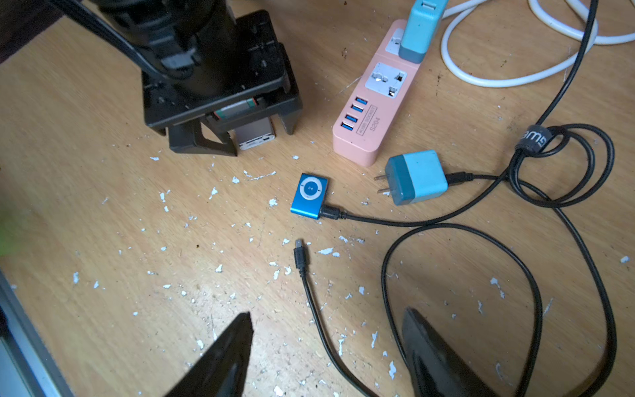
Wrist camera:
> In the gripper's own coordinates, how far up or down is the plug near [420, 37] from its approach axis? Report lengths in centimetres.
up by 11.9 cm
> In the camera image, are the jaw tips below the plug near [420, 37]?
yes
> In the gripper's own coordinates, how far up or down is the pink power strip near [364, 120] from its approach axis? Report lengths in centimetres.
up by 5.3 cm
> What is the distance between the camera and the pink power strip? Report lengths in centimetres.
21.8 cm
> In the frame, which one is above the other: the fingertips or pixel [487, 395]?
the fingertips
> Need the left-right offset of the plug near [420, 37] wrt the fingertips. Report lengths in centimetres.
right by 8.9 cm
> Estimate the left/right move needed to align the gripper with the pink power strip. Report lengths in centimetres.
right by 4.1 cm
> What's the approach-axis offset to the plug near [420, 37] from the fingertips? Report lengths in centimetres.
18.3 cm
